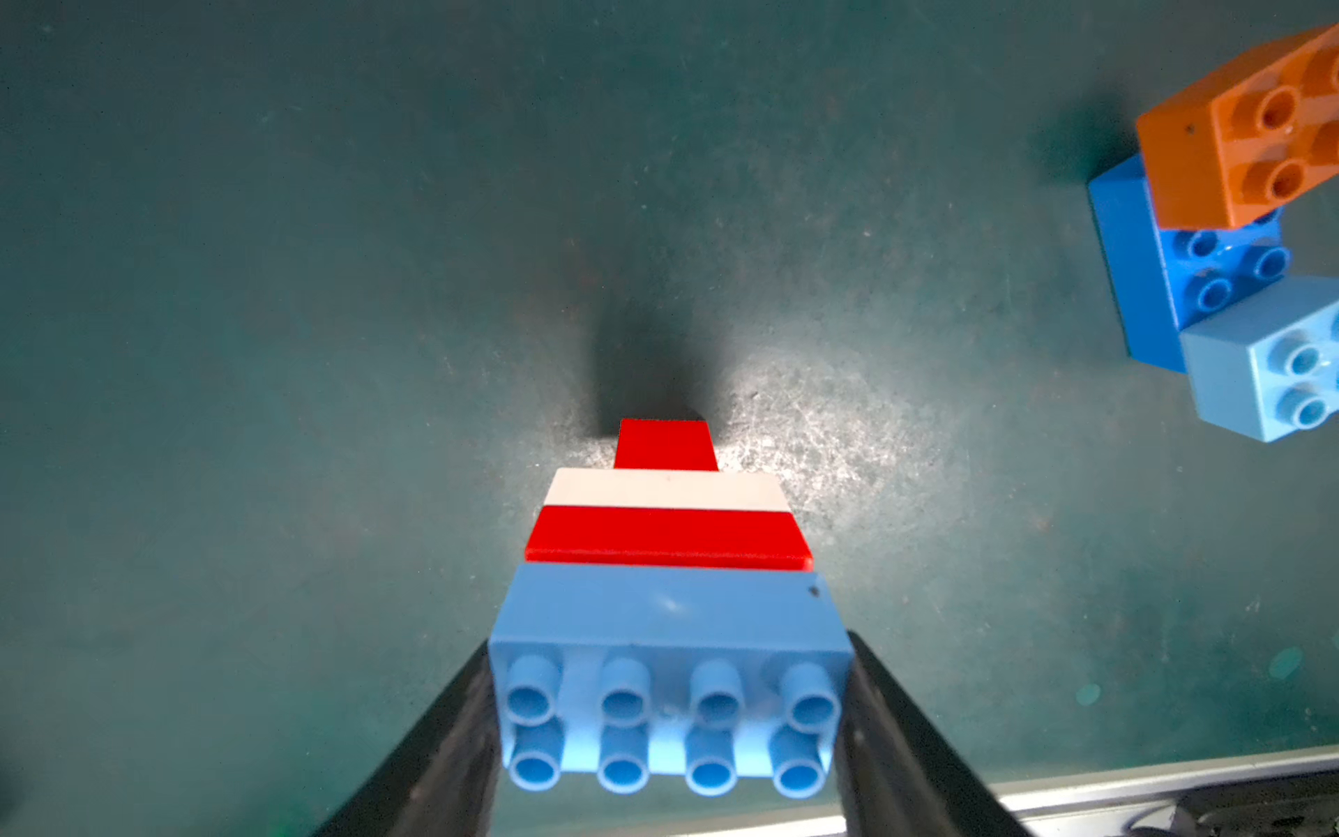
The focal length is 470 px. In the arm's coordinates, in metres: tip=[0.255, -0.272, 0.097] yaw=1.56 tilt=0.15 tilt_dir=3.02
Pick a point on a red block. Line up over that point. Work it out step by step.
Red block: at (666, 536)
Spot straight below the gripper: (664, 673)
Offset right in the image: about 0.001 m
Offset up in the image: about 0.026 m
Image right, in the arm's axes = (cos(yaw), sin(yaw)) = (cos(1.56), sin(1.56)) = (0.011, 1.000)
Image up, in the arm's axes = (-sin(yaw), cos(yaw)) = (-1.000, 0.011)
Move = offset right * image right + offset up * image up = 0.001 * (0.011, 1.000) + 0.026 * (-1.000, 0.011) = (-0.026, 0.001) m
Target = tip + move = (0.255, -0.272) + (-0.026, 0.001) = (0.229, -0.271) m
Distance to move = sqrt((-0.026)^2 + 0.001^2) = 0.026 m
Already lined up (within 0.02 m)? 0.026 >= 0.02, so no
